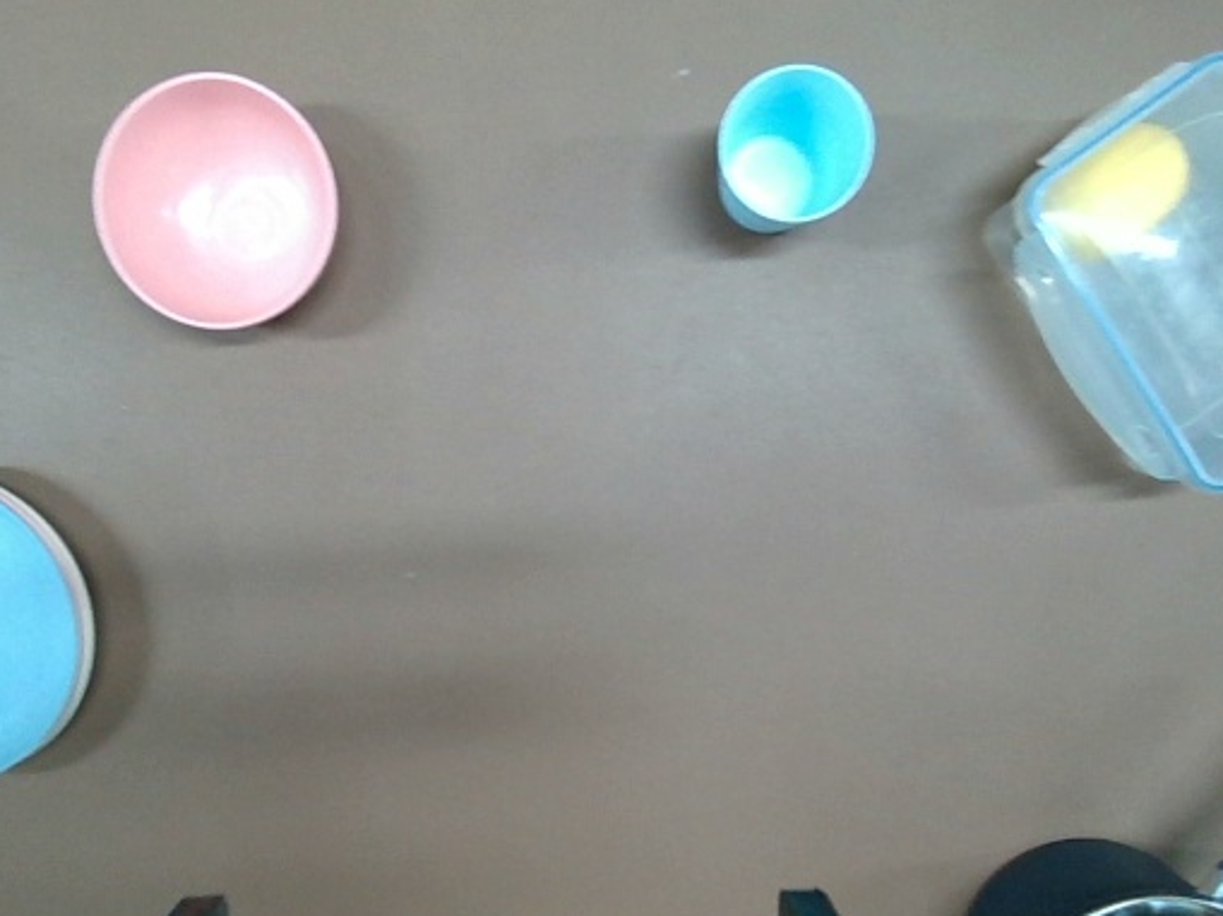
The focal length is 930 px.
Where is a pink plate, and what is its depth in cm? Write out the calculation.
Position in the image: (215, 179)
Edge pixels: (216, 73), (216, 328)
Size in pixels = 328 - 73 = 255 px
Actual size ≈ 13.9 cm
Depth = focal length · actual size / size in pixels = 930 · 13.9 / 255 = 50.7 cm
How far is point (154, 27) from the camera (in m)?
0.549
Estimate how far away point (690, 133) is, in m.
0.546
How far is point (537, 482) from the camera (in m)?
0.581
